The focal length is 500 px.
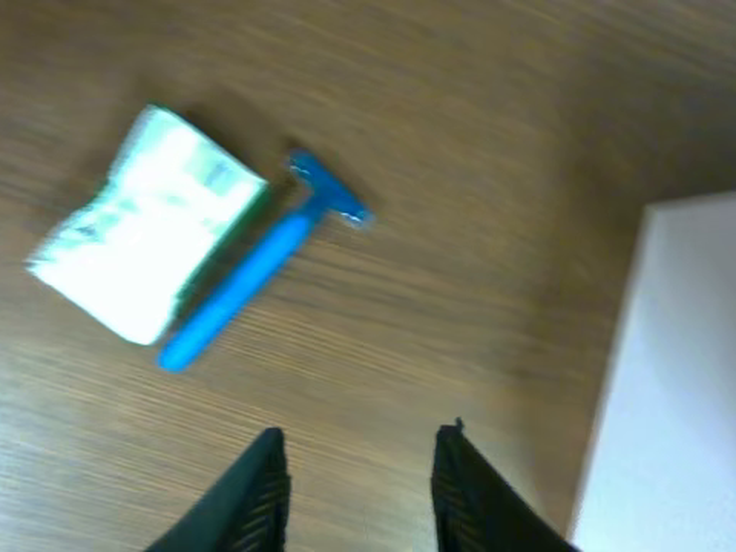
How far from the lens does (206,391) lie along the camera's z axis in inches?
9.11

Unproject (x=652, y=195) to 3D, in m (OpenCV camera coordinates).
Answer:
(0.142, -0.040, 0.248)

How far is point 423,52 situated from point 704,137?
0.486 ft

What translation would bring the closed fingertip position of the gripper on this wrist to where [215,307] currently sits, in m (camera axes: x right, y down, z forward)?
(-0.065, -0.020, 0.121)

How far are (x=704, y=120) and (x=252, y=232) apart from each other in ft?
0.758

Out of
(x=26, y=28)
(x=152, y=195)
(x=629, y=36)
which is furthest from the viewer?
(x=629, y=36)

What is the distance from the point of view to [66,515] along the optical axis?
8.96 inches

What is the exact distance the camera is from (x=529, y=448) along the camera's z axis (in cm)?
24.6

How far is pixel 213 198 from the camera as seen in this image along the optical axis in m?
0.200

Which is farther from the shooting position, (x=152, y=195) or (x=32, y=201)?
(x=32, y=201)

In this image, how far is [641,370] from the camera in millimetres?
230

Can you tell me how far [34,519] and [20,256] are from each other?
0.121m

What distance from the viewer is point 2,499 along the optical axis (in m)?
0.225

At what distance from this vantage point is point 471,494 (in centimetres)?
6.7

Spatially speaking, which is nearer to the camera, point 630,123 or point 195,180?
point 195,180

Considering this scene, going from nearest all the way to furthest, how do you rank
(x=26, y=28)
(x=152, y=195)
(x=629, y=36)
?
(x=152, y=195) → (x=26, y=28) → (x=629, y=36)

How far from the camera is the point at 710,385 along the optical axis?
0.188 m

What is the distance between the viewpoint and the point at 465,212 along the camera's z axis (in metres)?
0.239

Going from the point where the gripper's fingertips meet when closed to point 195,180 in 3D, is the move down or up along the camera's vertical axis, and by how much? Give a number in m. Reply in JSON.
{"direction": "up", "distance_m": 0.072}

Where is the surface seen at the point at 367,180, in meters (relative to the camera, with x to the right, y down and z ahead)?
(0.000, -0.045, 0.235)

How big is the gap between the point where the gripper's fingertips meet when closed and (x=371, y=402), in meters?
0.146

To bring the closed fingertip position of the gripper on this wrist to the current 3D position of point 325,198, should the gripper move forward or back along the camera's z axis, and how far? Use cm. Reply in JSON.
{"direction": "forward", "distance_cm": 12.5}

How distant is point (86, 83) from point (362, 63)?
0.126 metres

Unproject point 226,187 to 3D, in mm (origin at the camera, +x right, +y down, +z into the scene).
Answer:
(-57, -36, 201)

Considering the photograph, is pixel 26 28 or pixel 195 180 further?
pixel 26 28

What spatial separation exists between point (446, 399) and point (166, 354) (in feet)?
0.431

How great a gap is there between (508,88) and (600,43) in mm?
52
